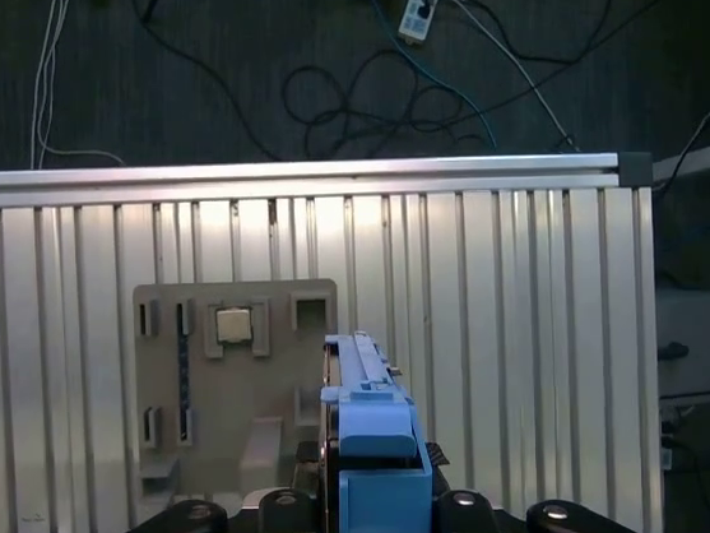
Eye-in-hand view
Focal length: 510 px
What is the distance between the camera and point <339, 499> in inches? Leave out the unit.
4.4
Point <78, 237>: more than 30 inches from the lens or not?
No.
whats closer to the camera point <247, 80> or point <422, 165>
point <422, 165>
Estimate the distance that separates point <339, 499> and point <78, 237>. [inches] Leave out the unit.
19.4
Are the camera and point <394, 323> separated by more than 41 inches?
No.
Say the depth of point <239, 397>. [inches] Leave out the unit.
20.3
